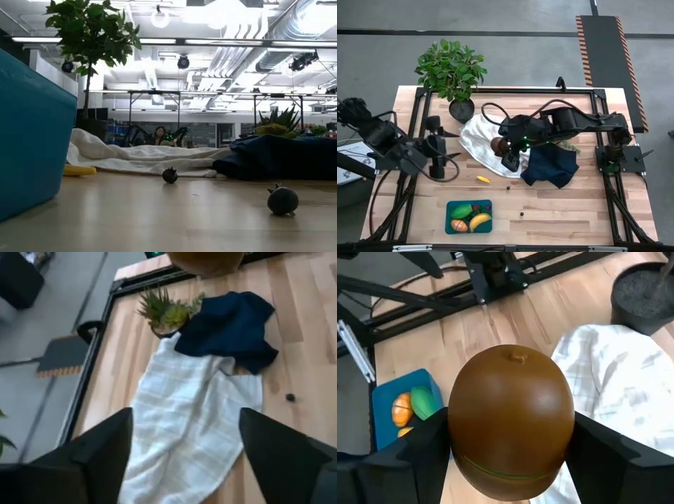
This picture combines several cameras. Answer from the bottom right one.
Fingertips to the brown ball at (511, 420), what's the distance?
4 centimetres
